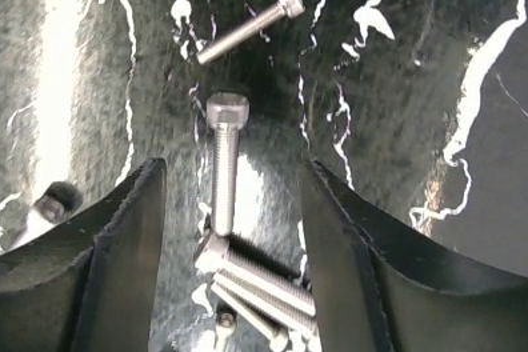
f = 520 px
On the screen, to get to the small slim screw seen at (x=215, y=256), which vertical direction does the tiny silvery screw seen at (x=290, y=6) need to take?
down

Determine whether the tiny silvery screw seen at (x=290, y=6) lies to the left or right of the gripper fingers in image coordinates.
right

